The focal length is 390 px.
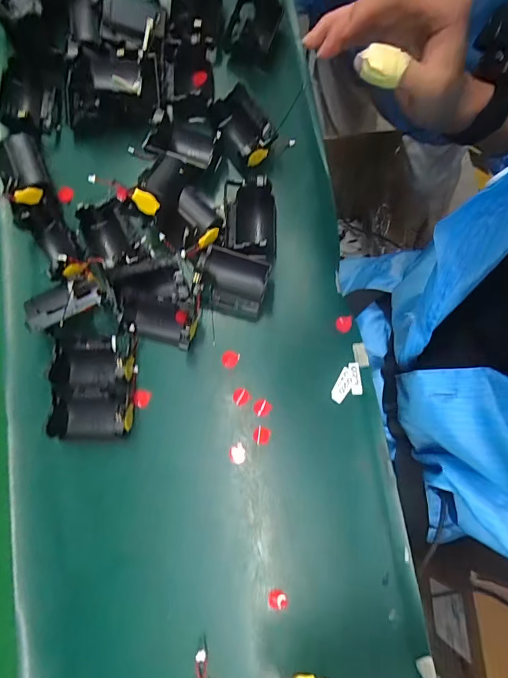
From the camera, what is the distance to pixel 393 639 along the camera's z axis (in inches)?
13.84

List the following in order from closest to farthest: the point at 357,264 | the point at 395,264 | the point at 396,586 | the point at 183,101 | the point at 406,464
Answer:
the point at 396,586 < the point at 183,101 < the point at 406,464 < the point at 395,264 < the point at 357,264

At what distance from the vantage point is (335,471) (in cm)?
37.0

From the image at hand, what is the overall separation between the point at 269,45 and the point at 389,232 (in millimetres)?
482

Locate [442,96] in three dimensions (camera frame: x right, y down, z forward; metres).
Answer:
(0.151, -0.195, 0.311)

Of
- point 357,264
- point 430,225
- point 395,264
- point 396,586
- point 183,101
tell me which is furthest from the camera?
point 430,225

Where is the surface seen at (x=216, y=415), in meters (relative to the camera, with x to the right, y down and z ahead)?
(-0.038, 0.076, 0.385)

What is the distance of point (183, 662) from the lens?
347 mm

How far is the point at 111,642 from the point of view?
1.117 ft

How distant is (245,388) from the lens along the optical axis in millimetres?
387

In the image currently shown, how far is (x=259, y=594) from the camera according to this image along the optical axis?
36.4cm

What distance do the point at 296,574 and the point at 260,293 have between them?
10.69 inches

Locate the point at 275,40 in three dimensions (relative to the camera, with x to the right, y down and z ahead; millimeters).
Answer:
(25, -350, 455)

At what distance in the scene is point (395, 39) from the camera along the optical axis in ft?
1.038

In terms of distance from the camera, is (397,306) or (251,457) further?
(397,306)

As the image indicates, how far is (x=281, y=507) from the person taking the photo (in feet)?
1.213

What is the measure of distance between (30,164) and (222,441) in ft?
1.112

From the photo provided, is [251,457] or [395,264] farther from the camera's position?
[395,264]

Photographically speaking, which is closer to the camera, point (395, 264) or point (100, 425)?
point (100, 425)

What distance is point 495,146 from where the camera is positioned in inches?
14.46

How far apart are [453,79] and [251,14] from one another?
294 mm

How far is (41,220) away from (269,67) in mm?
316

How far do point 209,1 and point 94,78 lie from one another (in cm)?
19.2
